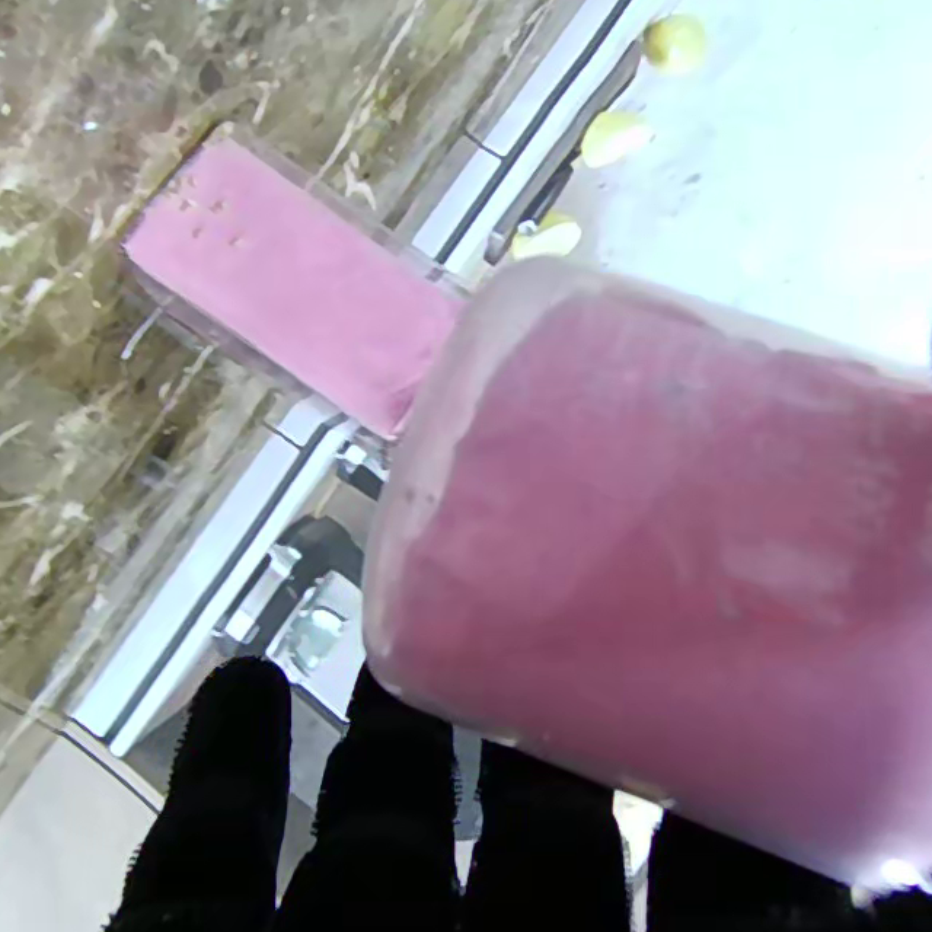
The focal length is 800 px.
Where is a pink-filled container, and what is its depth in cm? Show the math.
Location: (291, 278)
Edges: (246, 361), (344, 202)
Span in the image = √((344 − 246)² + (361 − 202)²) = 187 px
Physical span ≈ 6.0 cm
Distance from the camera = focal length × physical span ÷ span in the image = 800 × 6.0 ÷ 187 = 25.7 cm
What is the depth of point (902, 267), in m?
0.502
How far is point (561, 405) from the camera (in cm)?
8.2
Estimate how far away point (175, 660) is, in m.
0.527
